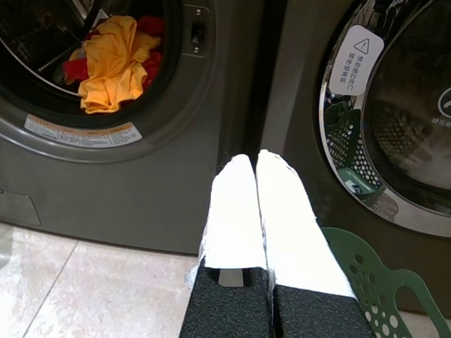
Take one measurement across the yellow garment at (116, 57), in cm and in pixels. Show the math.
True size ≈ 20.1 cm
Edges: (98, 112), (130, 17)
Size in pixels = √((130 − 98)² + (112 − 17)²) = 100 px
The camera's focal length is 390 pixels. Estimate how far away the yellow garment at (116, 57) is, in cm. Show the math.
Distance = focal length × true size / size in pixels = 390 × 20.1 / 100 = 78.4 cm
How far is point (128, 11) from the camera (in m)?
1.07
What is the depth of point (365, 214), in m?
0.71
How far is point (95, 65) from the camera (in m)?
0.80
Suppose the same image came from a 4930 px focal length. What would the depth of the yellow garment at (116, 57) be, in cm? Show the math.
Distance = focal length × true size / size in pixels = 4930 × 20.1 / 100 = 990.9 cm
